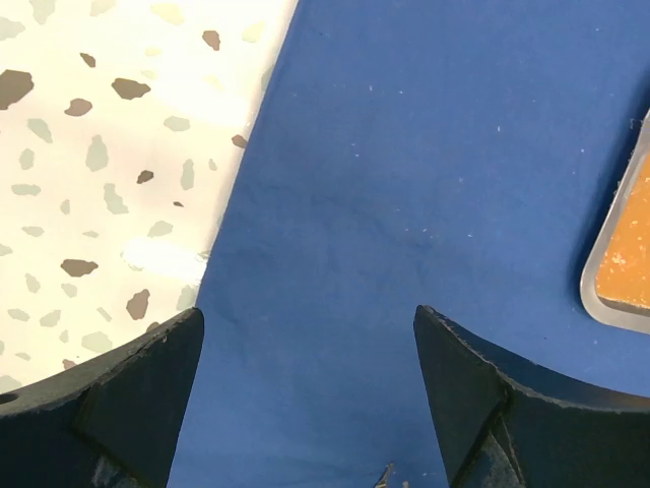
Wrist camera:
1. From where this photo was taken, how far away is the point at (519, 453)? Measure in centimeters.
7.2 centimeters.
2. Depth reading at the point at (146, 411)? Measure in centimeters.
10.1 centimeters.
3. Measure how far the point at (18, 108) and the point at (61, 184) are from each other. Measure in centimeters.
4.3 centimeters.
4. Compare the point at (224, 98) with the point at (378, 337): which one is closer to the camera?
The point at (224, 98).
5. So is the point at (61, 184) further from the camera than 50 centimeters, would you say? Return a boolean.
False
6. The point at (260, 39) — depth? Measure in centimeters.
21.7 centimeters.
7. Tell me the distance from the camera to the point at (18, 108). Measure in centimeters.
20.7 centimeters.
